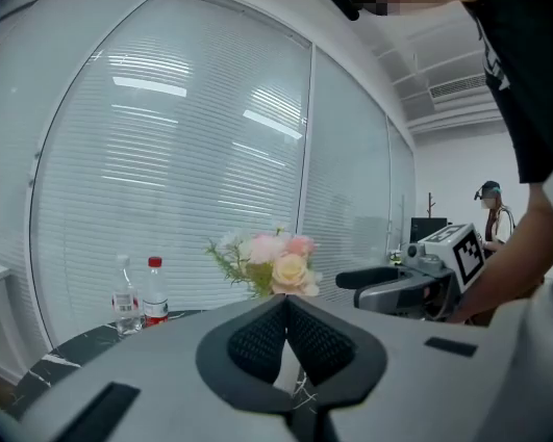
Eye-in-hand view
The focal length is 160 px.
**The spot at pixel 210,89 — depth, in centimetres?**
It's 52.9 centimetres away.

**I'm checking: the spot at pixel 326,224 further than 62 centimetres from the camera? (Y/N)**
Y.

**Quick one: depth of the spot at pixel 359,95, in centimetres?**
The spot at pixel 359,95 sits about 105.6 centimetres away.

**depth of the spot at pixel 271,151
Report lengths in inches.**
That's 27.0 inches.

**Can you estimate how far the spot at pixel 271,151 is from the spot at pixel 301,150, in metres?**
0.176 metres or so.

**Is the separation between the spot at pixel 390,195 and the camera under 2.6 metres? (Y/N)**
Y.

